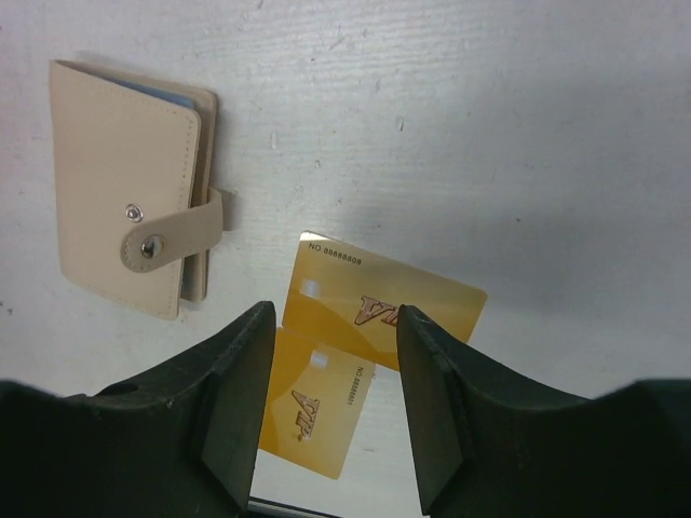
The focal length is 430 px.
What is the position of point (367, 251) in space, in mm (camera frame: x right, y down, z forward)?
(11, -2, 186)

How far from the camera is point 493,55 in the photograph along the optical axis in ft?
0.48

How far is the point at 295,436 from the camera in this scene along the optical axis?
236 mm

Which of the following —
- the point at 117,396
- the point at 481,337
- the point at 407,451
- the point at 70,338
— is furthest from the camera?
the point at 70,338

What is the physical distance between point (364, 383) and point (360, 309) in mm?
41

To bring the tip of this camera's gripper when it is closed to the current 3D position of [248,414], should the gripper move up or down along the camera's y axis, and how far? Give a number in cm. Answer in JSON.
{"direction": "down", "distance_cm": 2.1}

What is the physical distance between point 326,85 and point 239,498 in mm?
142

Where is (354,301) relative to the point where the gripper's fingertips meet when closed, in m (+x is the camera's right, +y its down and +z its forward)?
(0.008, 0.002, 0.047)

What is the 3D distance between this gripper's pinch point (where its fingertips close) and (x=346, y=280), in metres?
0.04

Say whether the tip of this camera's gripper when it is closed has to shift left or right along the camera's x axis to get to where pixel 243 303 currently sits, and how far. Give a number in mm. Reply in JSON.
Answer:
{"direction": "left", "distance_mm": 47}

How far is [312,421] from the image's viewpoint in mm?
229

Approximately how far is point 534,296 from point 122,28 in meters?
0.21

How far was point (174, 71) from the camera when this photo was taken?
0.593ft

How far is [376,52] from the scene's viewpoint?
0.515ft

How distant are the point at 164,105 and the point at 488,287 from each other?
15.0 cm

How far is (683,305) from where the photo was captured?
159 millimetres

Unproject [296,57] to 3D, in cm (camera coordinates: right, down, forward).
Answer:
(-1.8, -7.8, 16.5)

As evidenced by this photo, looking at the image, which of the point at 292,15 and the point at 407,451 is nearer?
the point at 292,15

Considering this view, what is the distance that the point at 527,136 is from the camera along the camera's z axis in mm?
153

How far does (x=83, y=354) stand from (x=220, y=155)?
0.544ft

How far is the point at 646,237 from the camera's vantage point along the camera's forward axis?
0.506ft

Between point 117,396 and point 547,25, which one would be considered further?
point 547,25

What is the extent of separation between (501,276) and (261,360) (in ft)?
0.34

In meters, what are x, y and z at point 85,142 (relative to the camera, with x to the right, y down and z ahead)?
(-0.113, -0.050, 0.185)

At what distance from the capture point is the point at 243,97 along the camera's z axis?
0.18 meters

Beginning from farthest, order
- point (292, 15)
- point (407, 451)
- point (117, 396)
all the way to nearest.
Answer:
point (407, 451) → point (292, 15) → point (117, 396)

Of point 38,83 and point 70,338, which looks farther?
point 70,338
